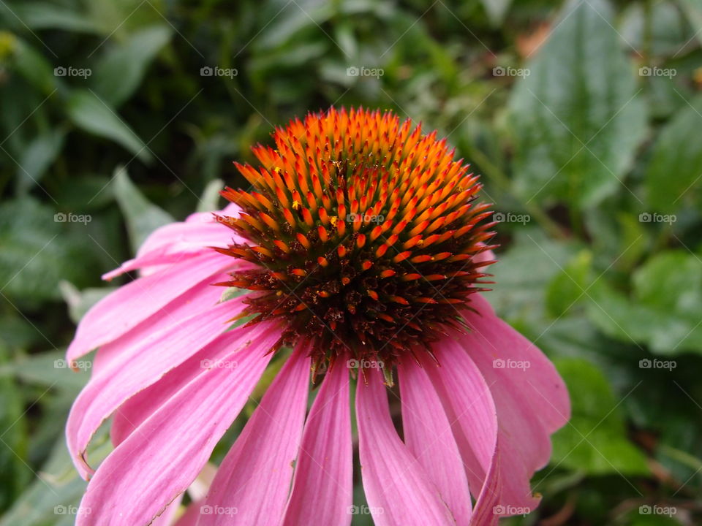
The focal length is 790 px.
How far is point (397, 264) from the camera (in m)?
0.103
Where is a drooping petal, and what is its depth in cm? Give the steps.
Position in the image: (517, 398)
Endpoints: (479, 296), (536, 505)
Span in pixels = √((536 − 479)² + (505 − 296)²) = 217 px
Actual span ≈ 3.0 cm
Distance from the camera = focal length × actual span ÷ span in pixels = 790 × 3.0 ÷ 217 = 10.9 cm
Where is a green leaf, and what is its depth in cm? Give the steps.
Position in the image: (594, 426)
Endpoints: (569, 359), (610, 473)
Span in pixels = √((610 − 569)² + (473 − 359)²) = 121 px
Actual span ≈ 2.3 cm
Distance from the camera = focal length × actual span ÷ span in pixels = 790 × 2.3 ÷ 121 = 15.0 cm
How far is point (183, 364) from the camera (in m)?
0.102
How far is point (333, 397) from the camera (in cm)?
10.1
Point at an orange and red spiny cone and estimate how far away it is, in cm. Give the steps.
Position in the image: (360, 236)
Endpoints: (237, 164), (469, 299)
Span in pixels = √((469 − 237)² + (299 − 164)²) = 268 px
Actual span ≈ 3.6 cm
Distance from the camera = focal length × actual span ÷ span in pixels = 790 × 3.6 ÷ 268 = 10.6 cm
